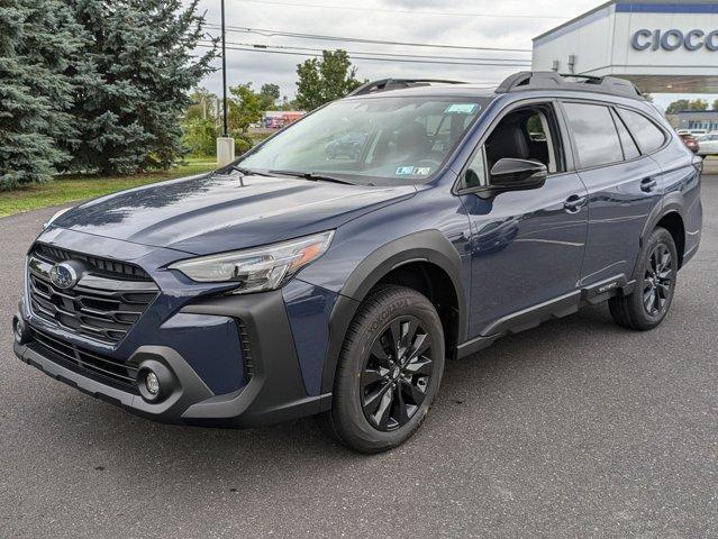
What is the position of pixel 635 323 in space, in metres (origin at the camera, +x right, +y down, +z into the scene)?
(2.10, 0.41, 4.85)

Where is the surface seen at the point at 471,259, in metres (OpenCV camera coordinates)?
(0.57, -0.05, 3.25)

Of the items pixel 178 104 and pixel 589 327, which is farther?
pixel 178 104

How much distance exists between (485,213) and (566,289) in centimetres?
101

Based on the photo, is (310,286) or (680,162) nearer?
(310,286)

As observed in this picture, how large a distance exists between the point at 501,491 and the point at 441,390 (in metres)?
1.09

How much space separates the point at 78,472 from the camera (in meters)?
2.85

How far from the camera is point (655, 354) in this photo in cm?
445

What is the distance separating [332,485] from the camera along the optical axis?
110 inches

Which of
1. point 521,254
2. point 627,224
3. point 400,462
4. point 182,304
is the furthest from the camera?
point 627,224

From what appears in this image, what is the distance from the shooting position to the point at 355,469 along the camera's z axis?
9.56 feet

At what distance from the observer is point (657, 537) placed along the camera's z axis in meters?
2.46

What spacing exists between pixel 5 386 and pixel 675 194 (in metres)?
4.80

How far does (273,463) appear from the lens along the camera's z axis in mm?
2969

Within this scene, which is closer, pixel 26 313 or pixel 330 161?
pixel 26 313

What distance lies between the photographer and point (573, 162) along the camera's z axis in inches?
158

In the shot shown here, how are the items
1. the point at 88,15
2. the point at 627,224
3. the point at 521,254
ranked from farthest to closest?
the point at 88,15 > the point at 627,224 > the point at 521,254

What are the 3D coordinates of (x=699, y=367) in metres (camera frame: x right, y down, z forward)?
(2.24, 0.65, 4.20)

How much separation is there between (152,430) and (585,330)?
333cm

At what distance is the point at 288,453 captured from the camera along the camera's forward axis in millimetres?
3057

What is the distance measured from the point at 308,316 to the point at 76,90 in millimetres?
16011

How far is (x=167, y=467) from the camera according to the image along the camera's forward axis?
2.92 metres

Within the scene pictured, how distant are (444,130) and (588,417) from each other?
1.76 meters
